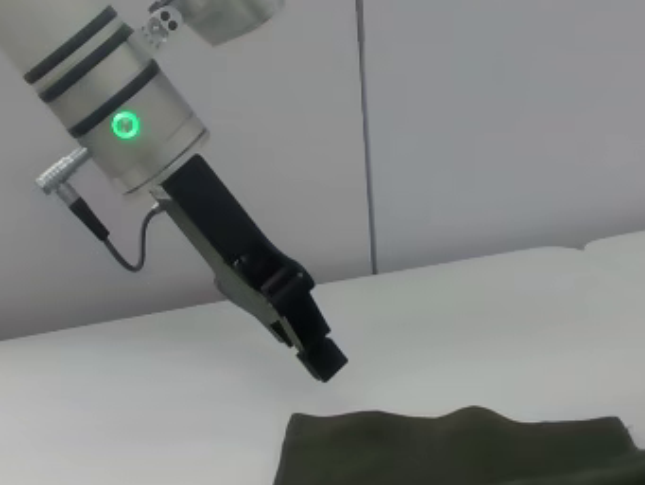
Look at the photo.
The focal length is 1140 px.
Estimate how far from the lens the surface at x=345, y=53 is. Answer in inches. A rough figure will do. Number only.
34
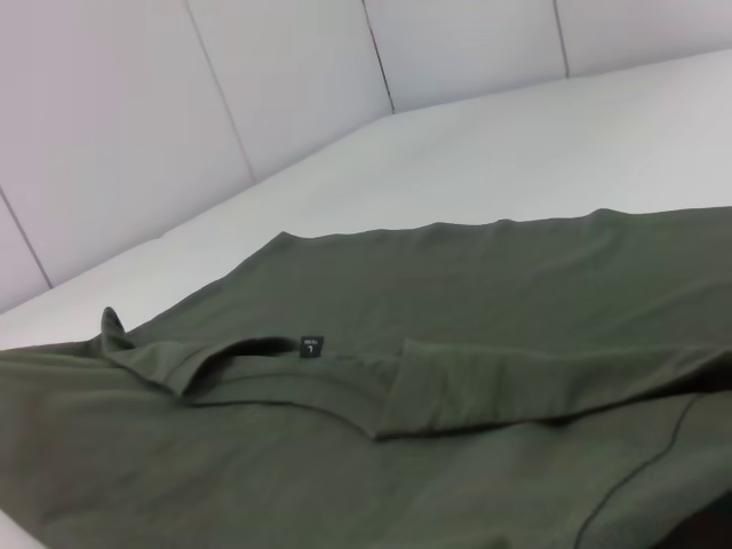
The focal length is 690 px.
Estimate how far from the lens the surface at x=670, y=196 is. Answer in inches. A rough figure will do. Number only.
22
